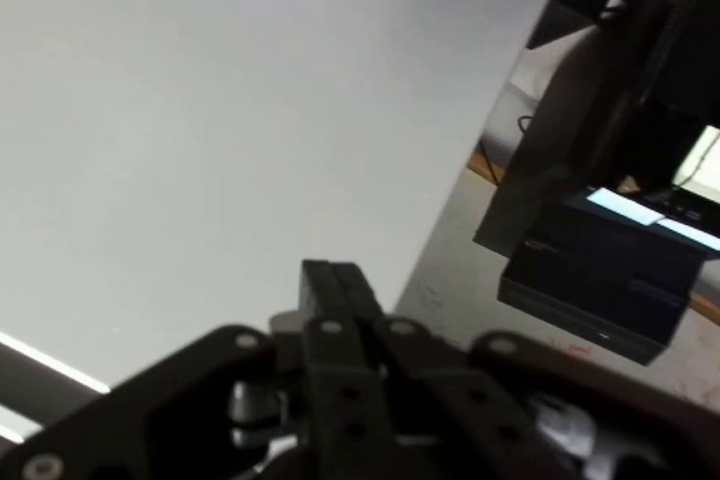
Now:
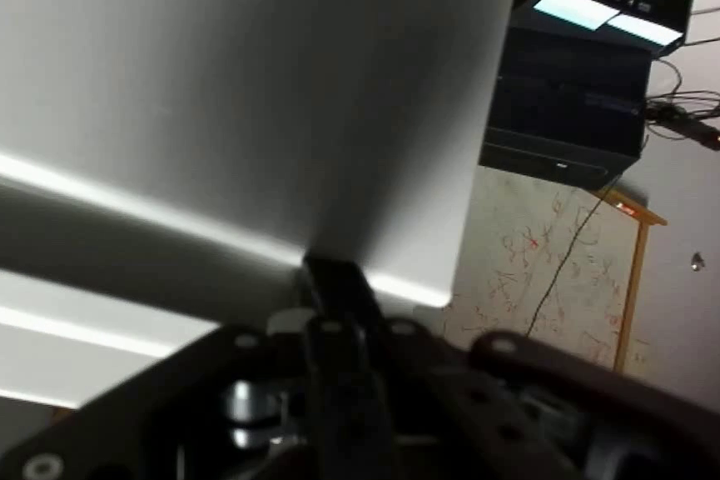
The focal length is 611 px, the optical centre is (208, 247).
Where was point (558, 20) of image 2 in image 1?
[610, 211]
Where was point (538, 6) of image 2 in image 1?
[590, 198]
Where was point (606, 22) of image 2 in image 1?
[656, 222]
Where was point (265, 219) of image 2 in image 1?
hidden
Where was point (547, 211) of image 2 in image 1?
[713, 370]
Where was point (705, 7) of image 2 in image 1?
out of view
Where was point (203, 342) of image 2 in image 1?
on the gripper
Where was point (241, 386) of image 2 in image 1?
moved
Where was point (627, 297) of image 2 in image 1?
out of view
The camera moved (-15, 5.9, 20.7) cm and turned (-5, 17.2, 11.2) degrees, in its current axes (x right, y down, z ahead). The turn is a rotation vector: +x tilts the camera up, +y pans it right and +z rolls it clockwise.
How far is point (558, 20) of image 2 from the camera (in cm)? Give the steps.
Match in image 1: (610, 211)
Lens distortion: small
Without the rotation = (610, 211) rotated by (5, -17.2, -11.2) degrees = (372, 113)
Shift in x = 372 − 558 = -186 px
Pixels from centre = 372 − 208 = 164 px
Depth = (focal length × move right − pixels from centre × move ahead) / shift = (611 × (-15) − 164 × 20.7) / (-186) = (-9165 − 3394.8) / (-186) = -12559.8 / (-186) = 67.5 cm
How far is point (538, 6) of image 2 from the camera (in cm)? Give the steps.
Match in image 1: (590, 198)
Lens distortion: small
Without the rotation = (590, 198) rotated by (5, -17.2, -11.2) degrees = (355, 104)
Shift in x = 355 − 538 = -183 px
Pixels from centre = 355 − 208 = 147 px
Depth = (focal length × move right − pixels from centre × move ahead) / shift = (611 × (-15) − 147 × 20.7) / (-183) = (-9165 − 3042.9) / (-183) = -12207.9 / (-183) = 66.7 cm
